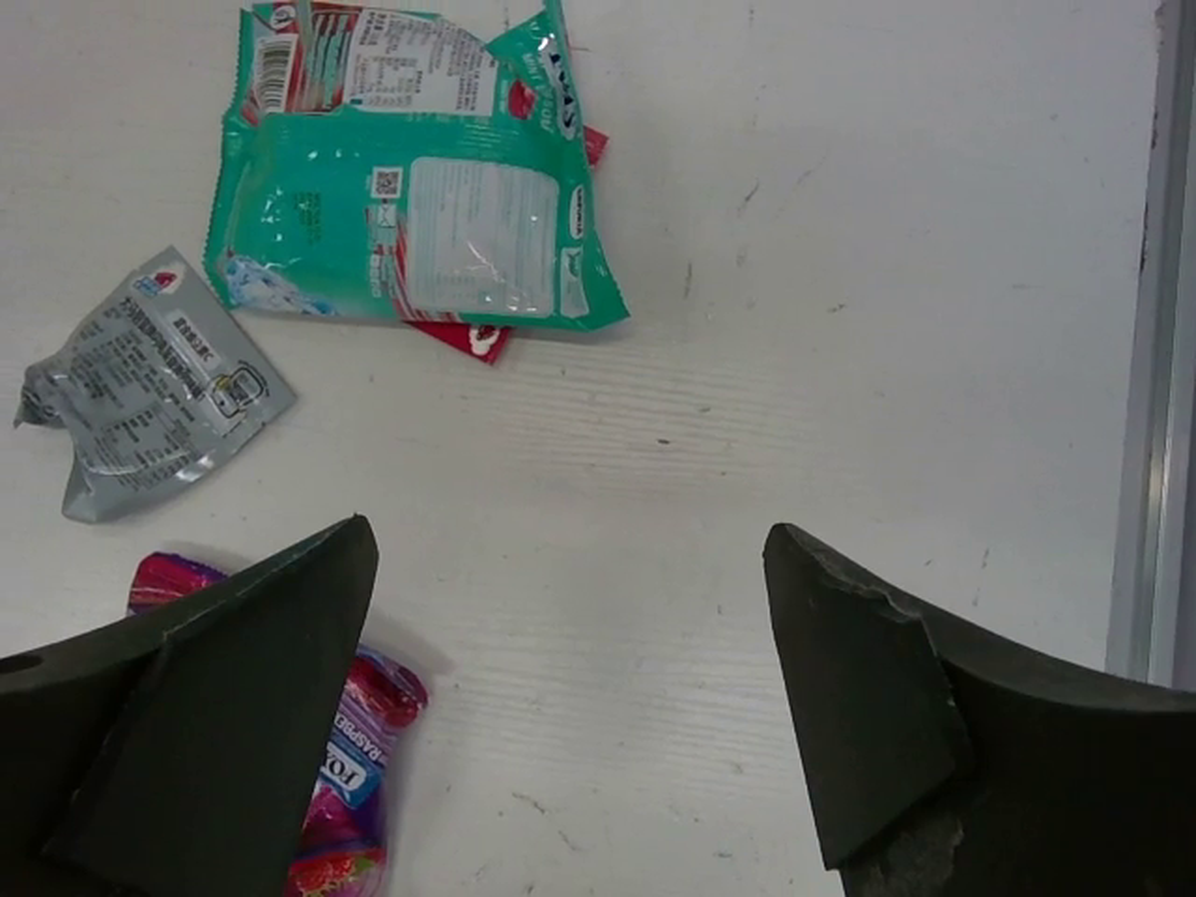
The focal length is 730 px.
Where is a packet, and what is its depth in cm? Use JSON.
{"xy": [159, 387], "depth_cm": 31.2}
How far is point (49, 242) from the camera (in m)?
0.319
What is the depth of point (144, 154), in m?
0.318
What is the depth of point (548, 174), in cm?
28.8
